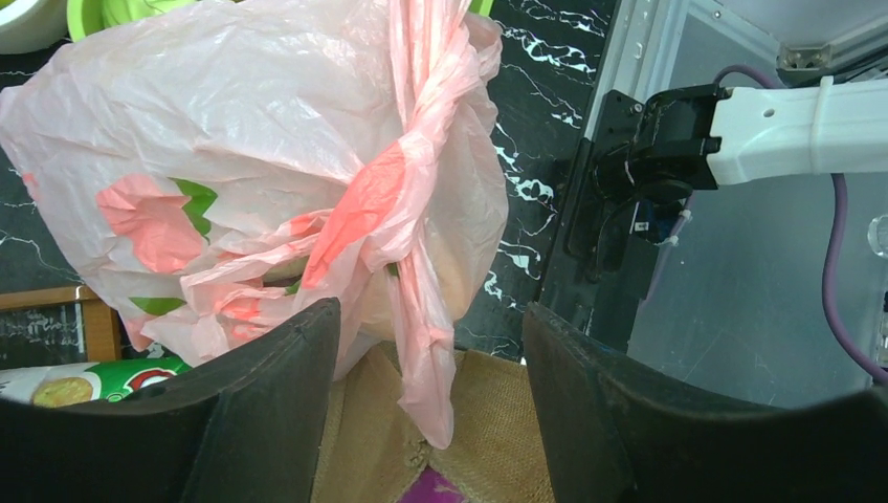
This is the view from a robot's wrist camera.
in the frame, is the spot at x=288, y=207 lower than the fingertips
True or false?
False
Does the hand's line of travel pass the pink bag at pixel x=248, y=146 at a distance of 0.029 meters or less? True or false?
False
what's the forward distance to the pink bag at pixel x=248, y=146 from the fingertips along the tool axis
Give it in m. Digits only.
0.056
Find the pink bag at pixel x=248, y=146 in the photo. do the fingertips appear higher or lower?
Lower
